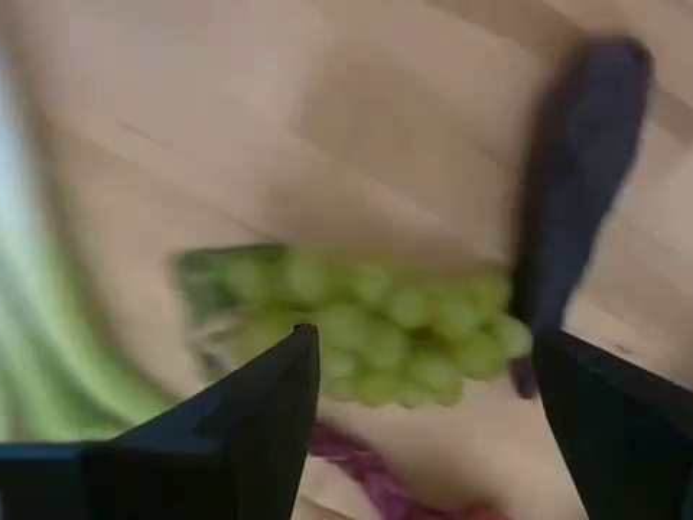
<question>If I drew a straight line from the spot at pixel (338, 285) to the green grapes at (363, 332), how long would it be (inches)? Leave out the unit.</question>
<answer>0.8</answer>
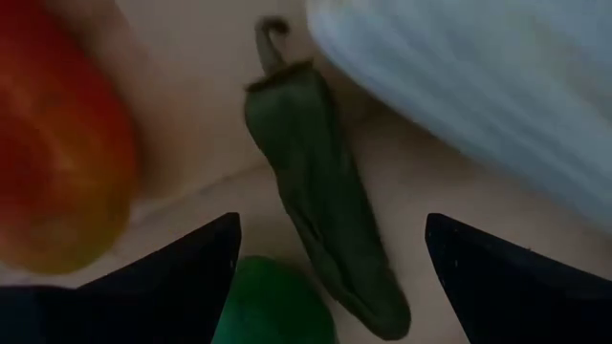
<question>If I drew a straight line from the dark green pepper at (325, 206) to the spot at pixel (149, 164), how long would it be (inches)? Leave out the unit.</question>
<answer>3.2</answer>
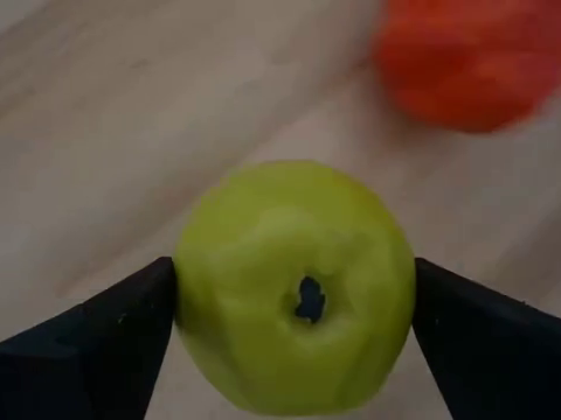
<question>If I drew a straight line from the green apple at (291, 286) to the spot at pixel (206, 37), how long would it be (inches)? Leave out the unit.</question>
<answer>4.6</answer>
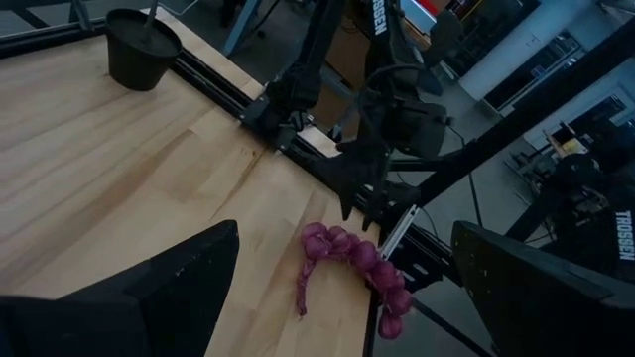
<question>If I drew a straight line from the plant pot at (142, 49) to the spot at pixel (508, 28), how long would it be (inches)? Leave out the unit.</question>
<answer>231.2</answer>
